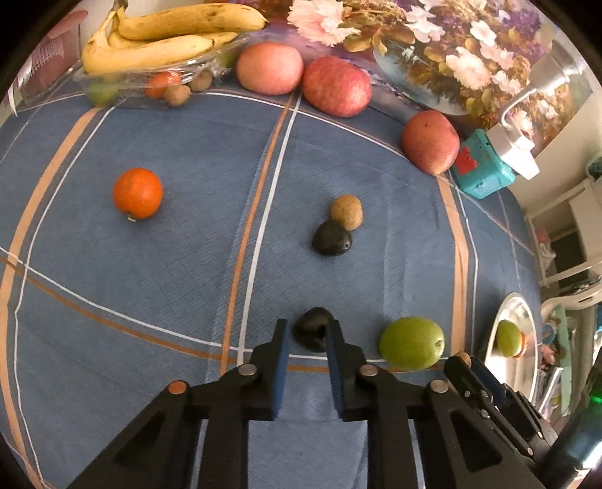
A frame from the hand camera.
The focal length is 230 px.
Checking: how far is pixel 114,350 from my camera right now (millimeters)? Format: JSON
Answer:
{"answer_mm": 101}
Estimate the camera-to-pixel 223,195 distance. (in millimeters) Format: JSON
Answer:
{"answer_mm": 154}
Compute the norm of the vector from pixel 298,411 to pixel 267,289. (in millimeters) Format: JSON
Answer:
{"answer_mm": 84}
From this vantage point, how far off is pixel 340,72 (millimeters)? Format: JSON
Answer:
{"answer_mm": 175}
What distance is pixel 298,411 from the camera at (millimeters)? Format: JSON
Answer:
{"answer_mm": 129}
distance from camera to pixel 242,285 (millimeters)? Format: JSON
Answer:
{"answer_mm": 142}
